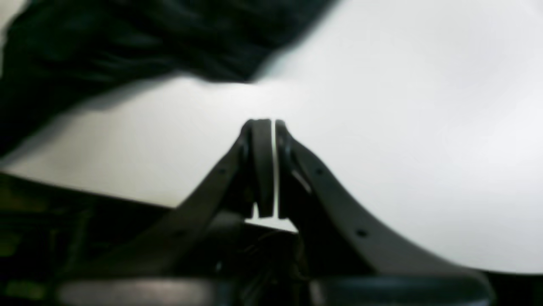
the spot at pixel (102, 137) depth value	24.3 cm
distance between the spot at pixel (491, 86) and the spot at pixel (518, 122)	3.5 cm
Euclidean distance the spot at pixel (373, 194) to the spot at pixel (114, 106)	27.2 cm
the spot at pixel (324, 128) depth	20.7 cm
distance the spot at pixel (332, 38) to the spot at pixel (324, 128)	9.4 cm
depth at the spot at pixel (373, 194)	18.1 cm
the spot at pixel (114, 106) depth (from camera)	25.0 cm
